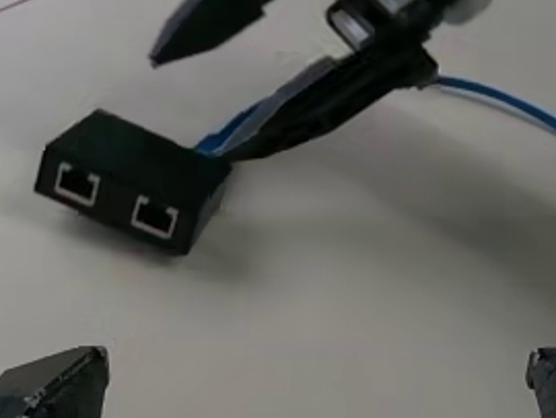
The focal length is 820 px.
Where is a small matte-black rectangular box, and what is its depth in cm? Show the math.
Location: (130, 180)
Edge pixels: (53, 143), (211, 213)
Size in pixels = √((211 − 53)² + (213 − 143)²) = 173 px
Physical size ≈ 5.8 cm
Depth = focal length × physical size / size in pixels = 820 × 5.8 / 173 = 27.5 cm
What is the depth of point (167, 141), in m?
0.299
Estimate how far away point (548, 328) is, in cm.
31.0
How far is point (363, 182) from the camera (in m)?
0.339
